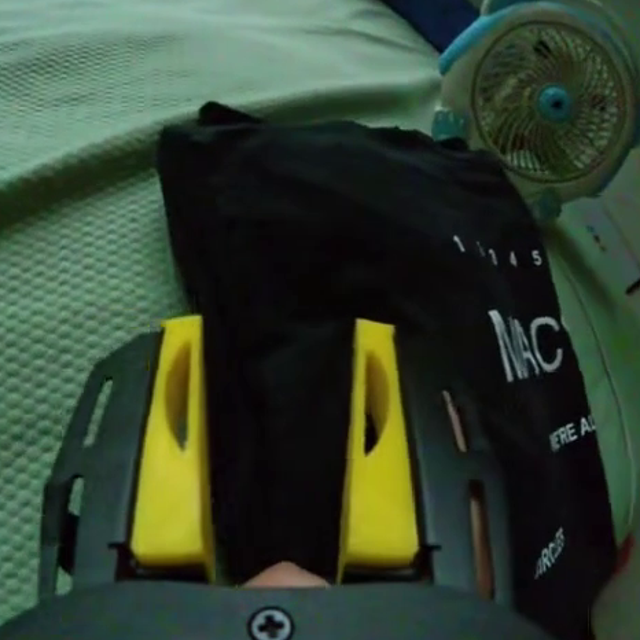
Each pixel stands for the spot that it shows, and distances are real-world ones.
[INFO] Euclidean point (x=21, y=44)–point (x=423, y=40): 1033 mm
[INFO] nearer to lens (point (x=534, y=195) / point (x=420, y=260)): Point (x=420, y=260)
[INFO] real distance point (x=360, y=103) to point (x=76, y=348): 361 mm
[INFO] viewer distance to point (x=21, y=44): 215 mm
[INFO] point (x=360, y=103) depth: 371 mm
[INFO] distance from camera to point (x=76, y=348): 154 mm
